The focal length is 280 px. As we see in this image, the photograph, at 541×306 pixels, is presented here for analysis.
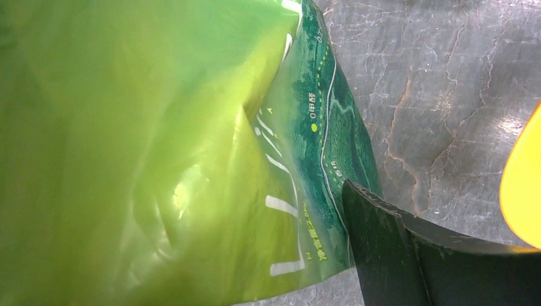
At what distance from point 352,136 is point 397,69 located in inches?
5.65

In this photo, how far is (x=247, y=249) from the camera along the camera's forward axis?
0.267 feet

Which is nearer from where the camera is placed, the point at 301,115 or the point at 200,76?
the point at 200,76

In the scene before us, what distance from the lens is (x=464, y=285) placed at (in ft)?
0.18

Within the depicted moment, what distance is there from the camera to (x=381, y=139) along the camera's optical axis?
279 millimetres

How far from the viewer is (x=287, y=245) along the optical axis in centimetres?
9.6

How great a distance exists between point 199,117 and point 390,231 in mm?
73

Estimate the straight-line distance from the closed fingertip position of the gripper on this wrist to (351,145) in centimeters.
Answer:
6.3

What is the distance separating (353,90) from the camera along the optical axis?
293 millimetres

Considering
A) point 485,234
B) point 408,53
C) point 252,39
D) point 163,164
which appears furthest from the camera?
point 408,53

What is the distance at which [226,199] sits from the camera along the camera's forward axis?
78mm

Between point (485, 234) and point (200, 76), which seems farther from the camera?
point (485, 234)

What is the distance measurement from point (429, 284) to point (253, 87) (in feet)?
0.26

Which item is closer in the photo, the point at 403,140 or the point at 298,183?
the point at 298,183

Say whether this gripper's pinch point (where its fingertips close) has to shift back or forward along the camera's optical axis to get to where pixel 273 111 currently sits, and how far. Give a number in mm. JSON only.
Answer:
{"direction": "back", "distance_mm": 25}

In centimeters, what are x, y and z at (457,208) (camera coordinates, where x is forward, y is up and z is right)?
(25.2, -5.0, 16.8)

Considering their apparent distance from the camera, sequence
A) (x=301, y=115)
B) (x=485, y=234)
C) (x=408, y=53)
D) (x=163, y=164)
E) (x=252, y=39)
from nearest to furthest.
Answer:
(x=163, y=164) → (x=252, y=39) → (x=301, y=115) → (x=485, y=234) → (x=408, y=53)

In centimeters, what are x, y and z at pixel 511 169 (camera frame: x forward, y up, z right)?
(12.3, -0.7, 10.7)

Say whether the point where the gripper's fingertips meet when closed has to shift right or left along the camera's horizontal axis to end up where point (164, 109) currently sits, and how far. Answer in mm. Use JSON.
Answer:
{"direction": "left", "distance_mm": 35}

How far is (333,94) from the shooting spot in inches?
6.63

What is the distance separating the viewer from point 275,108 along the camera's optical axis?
0.13 meters

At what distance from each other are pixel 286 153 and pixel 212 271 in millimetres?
62

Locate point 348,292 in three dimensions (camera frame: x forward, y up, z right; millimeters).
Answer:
(276, -141, 74)

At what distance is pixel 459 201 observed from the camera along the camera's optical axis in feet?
0.82

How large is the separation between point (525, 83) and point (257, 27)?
10.39 inches

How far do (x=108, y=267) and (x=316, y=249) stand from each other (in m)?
0.07

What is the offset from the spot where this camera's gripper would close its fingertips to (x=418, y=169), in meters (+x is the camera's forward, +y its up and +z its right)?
(0.116, 0.004, 0.140)
